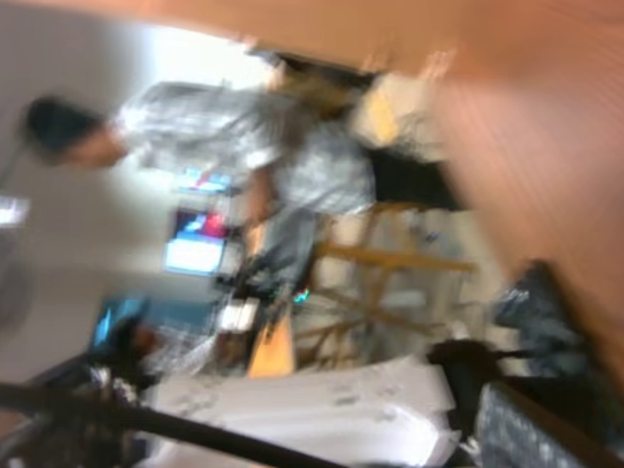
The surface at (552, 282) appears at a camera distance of 449mm.
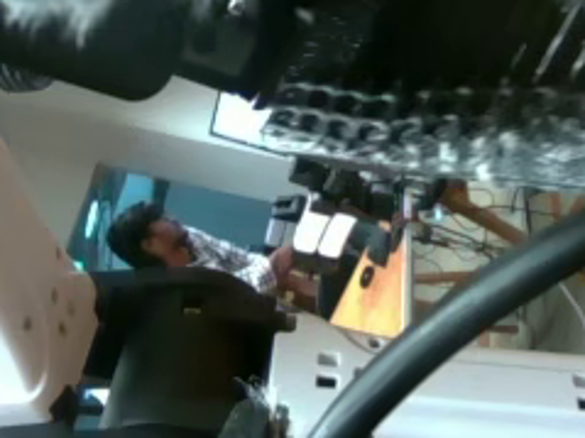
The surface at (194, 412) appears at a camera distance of 314mm.
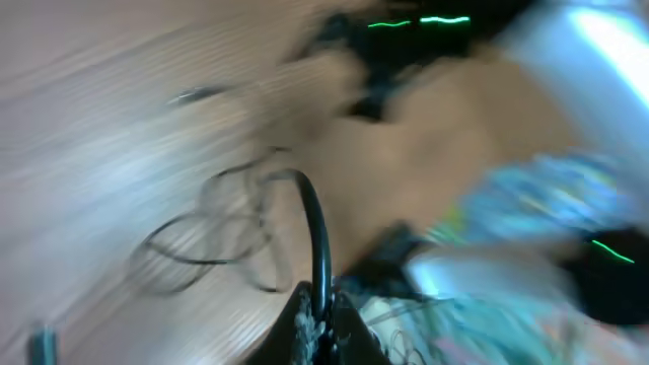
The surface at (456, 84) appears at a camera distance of 890mm.
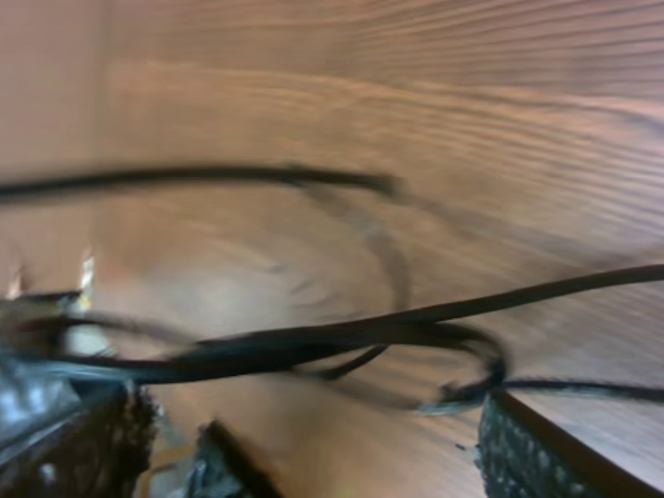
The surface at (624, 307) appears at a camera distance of 222mm.
